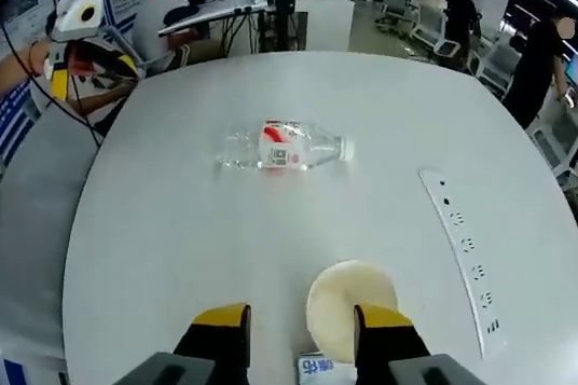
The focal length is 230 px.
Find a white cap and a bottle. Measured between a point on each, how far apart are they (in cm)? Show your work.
White cap: pixel (347, 146), depth ≈ 27.6 cm
Bottle: pixel (286, 146), depth ≈ 26.2 cm
Gap across the image ≈ 7.7 cm
Depth gap = 27.6 - 26.2 = 1.4 cm
Straight-line distance = √(gap across the image² + depth gap²) = √(7.7² + 1.4²) = 7.8 cm
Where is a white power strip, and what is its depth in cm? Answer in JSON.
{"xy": [470, 257], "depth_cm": 23.9}
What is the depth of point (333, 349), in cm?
12.6
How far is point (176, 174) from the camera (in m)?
0.30
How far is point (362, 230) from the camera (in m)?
0.26
